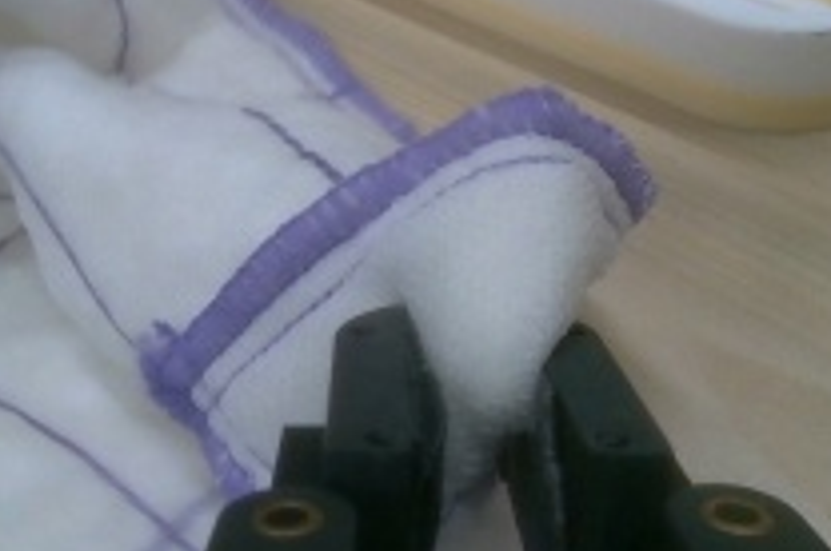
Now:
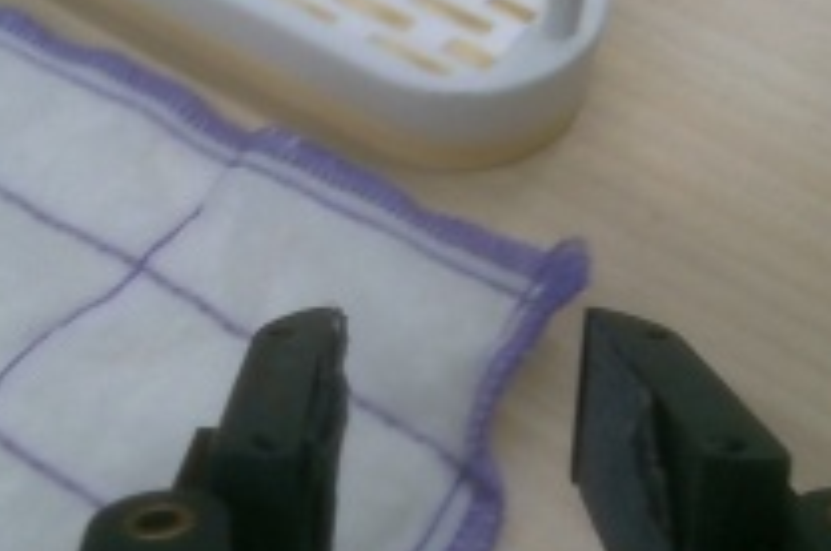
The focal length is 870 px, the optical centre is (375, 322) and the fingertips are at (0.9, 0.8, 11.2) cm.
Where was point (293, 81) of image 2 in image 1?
[600, 39]
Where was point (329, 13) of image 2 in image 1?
out of view
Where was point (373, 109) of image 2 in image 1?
[700, 62]
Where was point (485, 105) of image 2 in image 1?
out of view
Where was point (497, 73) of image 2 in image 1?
out of view
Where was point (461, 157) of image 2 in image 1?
[811, 113]
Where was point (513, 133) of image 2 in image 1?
out of view
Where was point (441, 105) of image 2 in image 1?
[793, 49]
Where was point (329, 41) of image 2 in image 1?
out of view
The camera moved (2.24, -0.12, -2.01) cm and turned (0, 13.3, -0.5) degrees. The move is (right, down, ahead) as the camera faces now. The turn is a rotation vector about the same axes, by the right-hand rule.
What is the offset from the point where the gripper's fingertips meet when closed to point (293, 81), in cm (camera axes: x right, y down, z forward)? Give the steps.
In image 1: (600, 39)
Lens distortion: small
Without the rotation = (600, 39) rotated by (0, -13.3, 0.5) degrees = (396, 49)
Parallax in x = 396 - 293 = 103 px
Pixels from centre = 396 - 375 = 21 px
Depth = (focal length * move right - pixels from centre * move ahead) / parallax = (870 * 2.24 - 21 * (-2.01)) / 103 = (1948.8 - (-42.21)) / 103 = 1991.01 / 103 = 19.3 cm
Right of the camera = (x - centre x) * depth / focal length = (293 - 375) * 19.3 / 870 = -1.8 cm
Down from the camera = (y - centre y) * depth / focal length = (81 - 322) * 19.3 / 870 = -5.3 cm
From the fingertips = (right, down, depth) - fingertips = (-1.8, -5.3, 19.3) - (0.9, 0.8, 11.2) = (-2.7, -6.1, 8.1) cm
Between the fingers? no
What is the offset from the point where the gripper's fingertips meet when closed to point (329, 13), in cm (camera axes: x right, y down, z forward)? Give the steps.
In image 1: out of view, so can't triangulate
Estimated depth ≈ 20.5 cm
Right of the camera = (x - centre x) * depth / focal length = (329 - 375) * 20.5 / 870 = -1.1 cm
Down from the camera = (y - centre y) * depth / focal length = (13 - 322) * 20.5 / 870 = -7.3 cm
From the fingertips = (right, down, depth) - fingertips = (-1.1, -7.3, 20.5) - (0.9, 0.8, 11.2) = (-2.0, -8.1, 9.3) cm
Between the fingers? no
